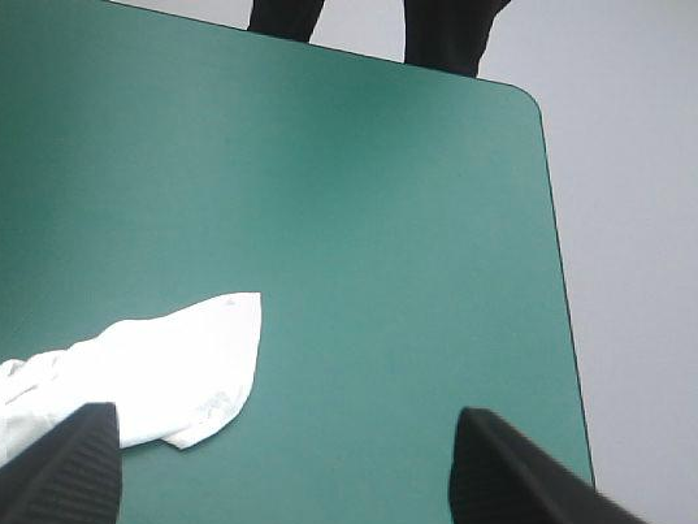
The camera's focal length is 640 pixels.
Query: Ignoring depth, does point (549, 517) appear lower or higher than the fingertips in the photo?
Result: lower
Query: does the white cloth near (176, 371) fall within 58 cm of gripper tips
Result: yes
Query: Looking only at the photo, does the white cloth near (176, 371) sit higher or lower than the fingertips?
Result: higher
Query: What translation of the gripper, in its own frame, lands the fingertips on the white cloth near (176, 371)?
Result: 7.3 cm left, 13.4 cm down and 27.7 cm forward
